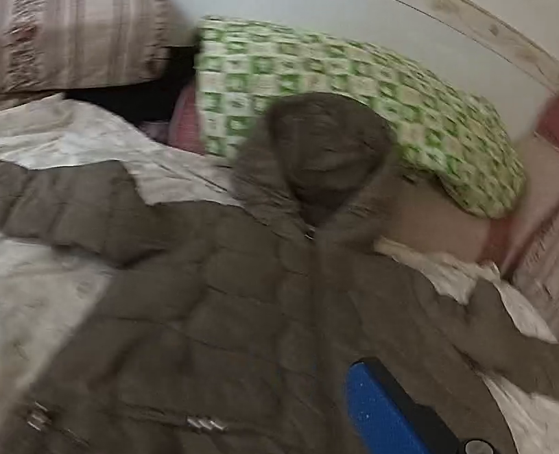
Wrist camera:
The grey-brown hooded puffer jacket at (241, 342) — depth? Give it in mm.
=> 414 mm
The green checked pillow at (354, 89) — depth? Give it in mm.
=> 719 mm
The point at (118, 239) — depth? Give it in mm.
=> 453 mm
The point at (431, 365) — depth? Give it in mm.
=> 490 mm
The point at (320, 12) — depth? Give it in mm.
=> 934 mm
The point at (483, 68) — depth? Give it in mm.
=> 999 mm
